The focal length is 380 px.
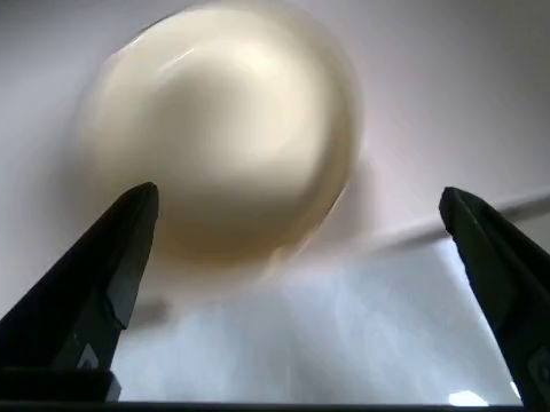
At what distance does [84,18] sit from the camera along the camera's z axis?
0.885ft

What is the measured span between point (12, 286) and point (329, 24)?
0.260 m

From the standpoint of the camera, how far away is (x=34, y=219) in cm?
24.3

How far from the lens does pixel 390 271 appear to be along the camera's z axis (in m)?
0.574

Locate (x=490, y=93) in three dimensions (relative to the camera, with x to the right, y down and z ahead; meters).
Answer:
(0.116, -0.061, 0.202)

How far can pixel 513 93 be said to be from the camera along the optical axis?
19.9 cm

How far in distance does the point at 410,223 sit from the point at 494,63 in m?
0.101

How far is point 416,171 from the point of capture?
203 millimetres

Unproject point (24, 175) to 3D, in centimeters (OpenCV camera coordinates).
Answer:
(-16.9, -2.0, 25.2)

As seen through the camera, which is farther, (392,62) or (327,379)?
(327,379)

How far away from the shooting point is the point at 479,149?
19.8 centimetres

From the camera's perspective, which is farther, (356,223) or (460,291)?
(460,291)

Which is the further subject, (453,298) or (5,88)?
(453,298)

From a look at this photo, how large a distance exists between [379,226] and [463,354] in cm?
44.7

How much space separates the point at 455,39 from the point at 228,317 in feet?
1.682

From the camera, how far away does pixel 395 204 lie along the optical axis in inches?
7.93

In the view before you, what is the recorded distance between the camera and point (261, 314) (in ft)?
1.961
